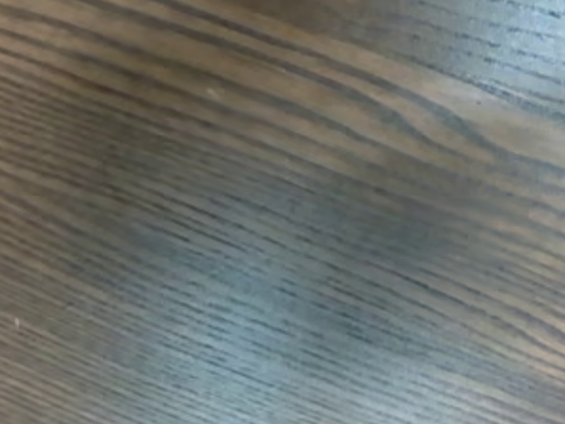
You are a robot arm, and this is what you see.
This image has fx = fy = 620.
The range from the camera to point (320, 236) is 175 mm.
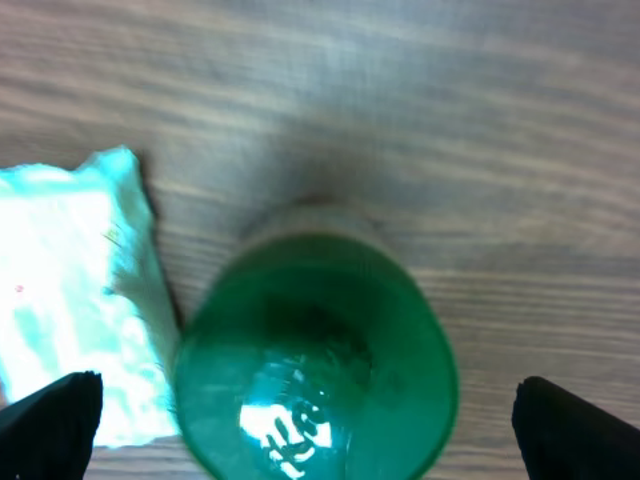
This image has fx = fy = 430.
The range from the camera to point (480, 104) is 163 mm.
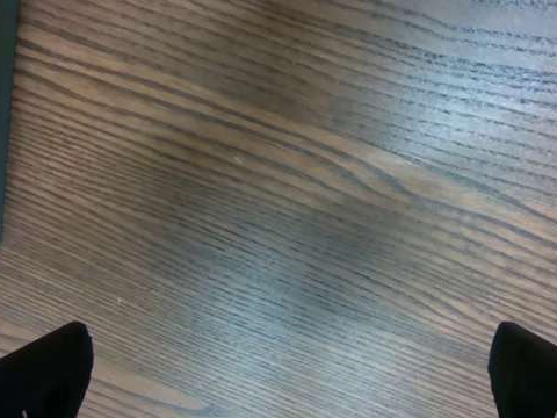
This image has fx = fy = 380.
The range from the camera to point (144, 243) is 187 mm.
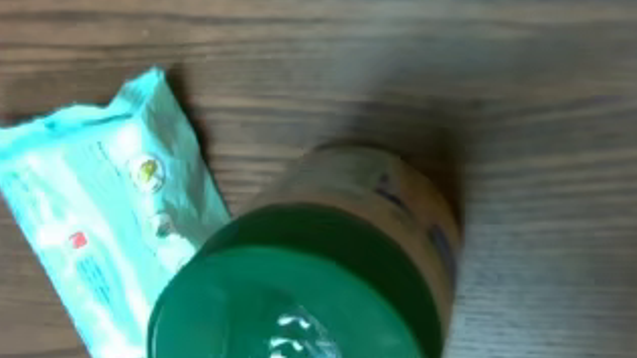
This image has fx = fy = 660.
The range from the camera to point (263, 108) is 214 mm.
